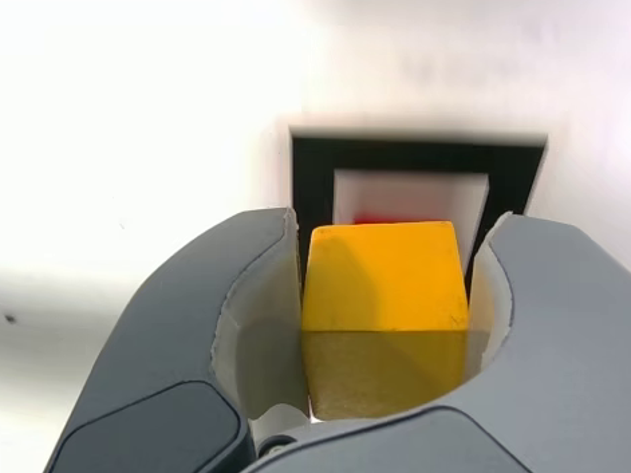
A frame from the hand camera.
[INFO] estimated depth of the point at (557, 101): 7.5 in
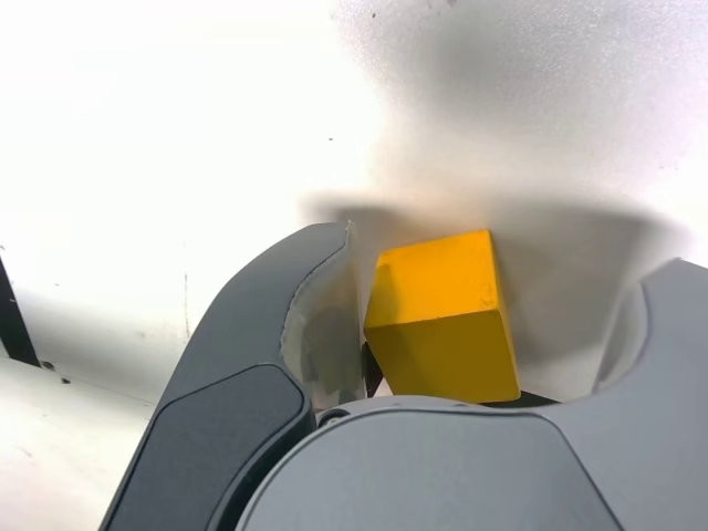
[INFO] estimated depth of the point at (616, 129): 4.7 in
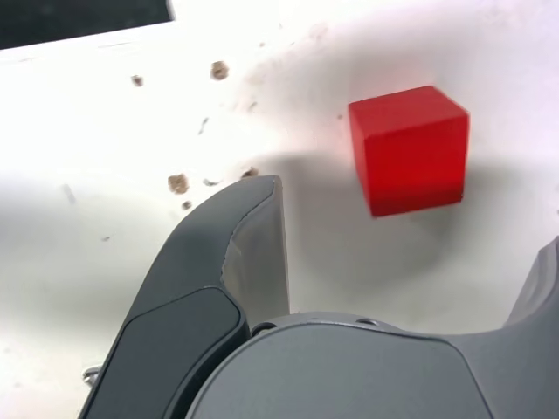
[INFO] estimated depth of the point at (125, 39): 5.7 in
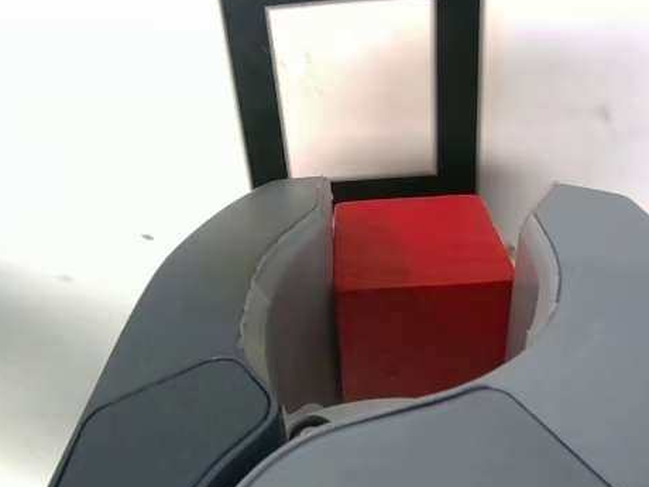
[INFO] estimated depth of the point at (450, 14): 7.9 in
